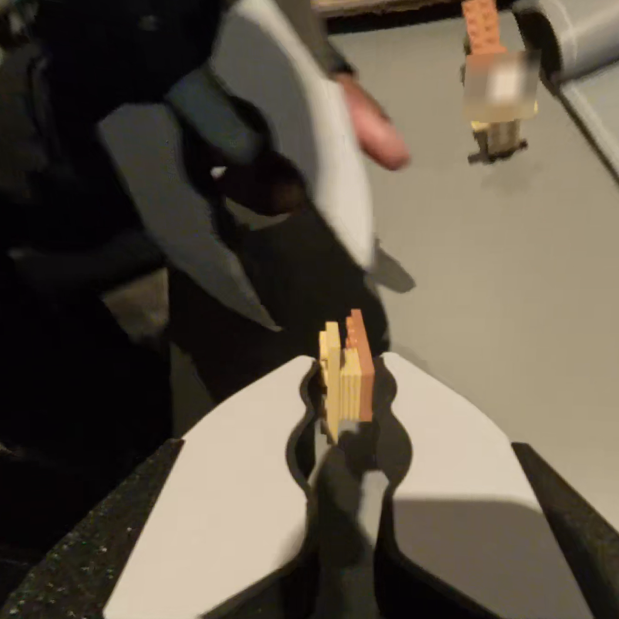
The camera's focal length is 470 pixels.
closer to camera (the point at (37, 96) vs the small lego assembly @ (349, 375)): the small lego assembly @ (349, 375)
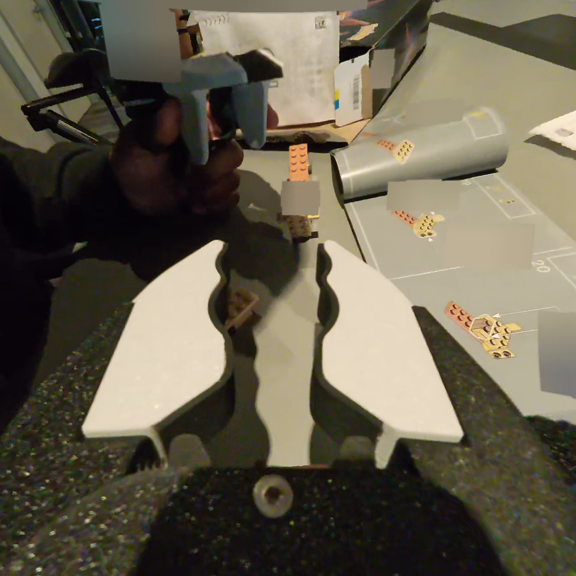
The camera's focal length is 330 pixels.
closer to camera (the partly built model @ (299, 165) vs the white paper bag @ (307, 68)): the partly built model
